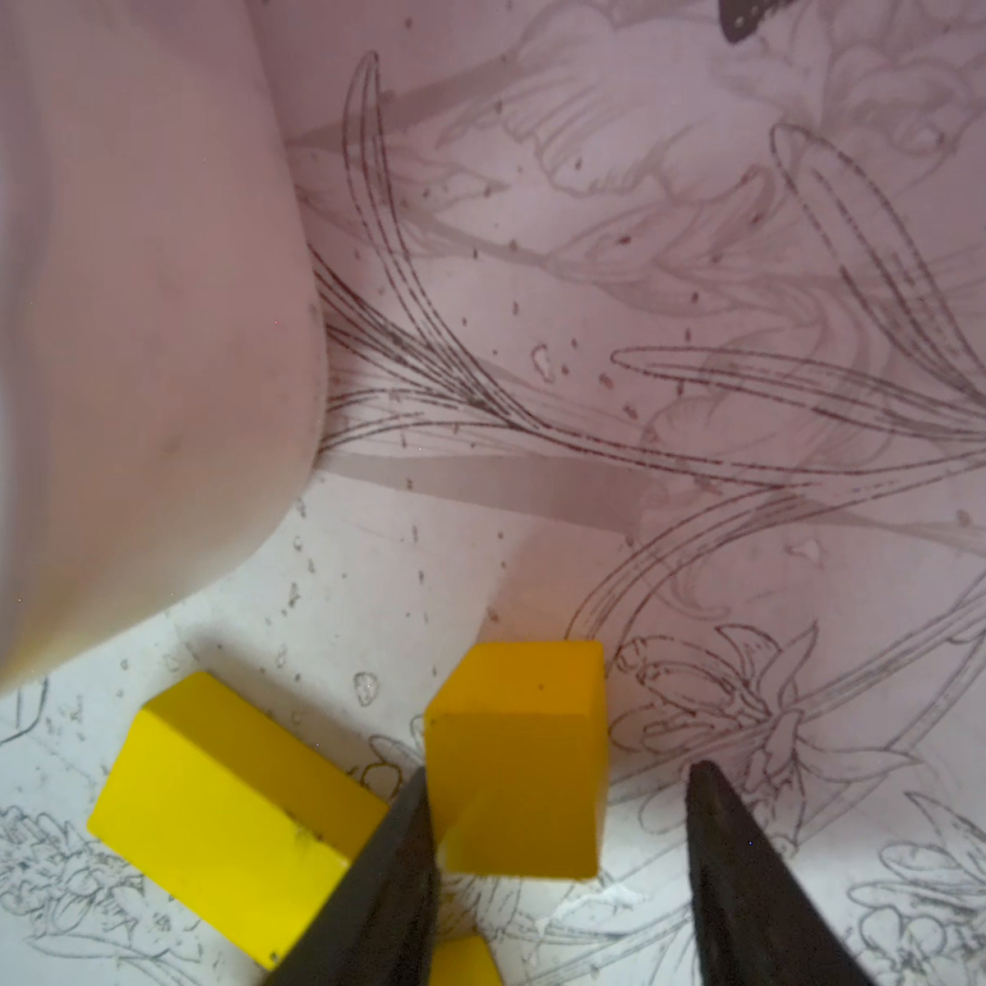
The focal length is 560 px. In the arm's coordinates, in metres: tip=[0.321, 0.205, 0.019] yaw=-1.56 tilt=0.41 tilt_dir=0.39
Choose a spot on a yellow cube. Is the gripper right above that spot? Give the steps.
Yellow cube: pixel (513, 742)
Going straight down, the gripper lands at: (565, 799)
Offset right in the image ≈ -0.005 m
Offset up in the image ≈ 0.016 m
Image right, in the arm's axes = (cos(yaw), sin(yaw)) = (cos(-1.56), sin(-1.56)) = (0.011, -1.000)
Image up, in the arm's axes = (-sin(yaw), cos(yaw)) = (1.000, 0.011)
Move = offset right · image right + offset up · image up = -0.005 · (0.011, -1.000) + 0.016 · (1.000, 0.011) = (0.016, 0.005) m
Target = tip + move = (0.321, 0.205) + (0.016, 0.005) = (0.337, 0.210) m
Length of the move = √(0.016² + 0.005²) = 0.017 m
Lined up (within 0.02 m)? 0.017 < 0.02, so yes
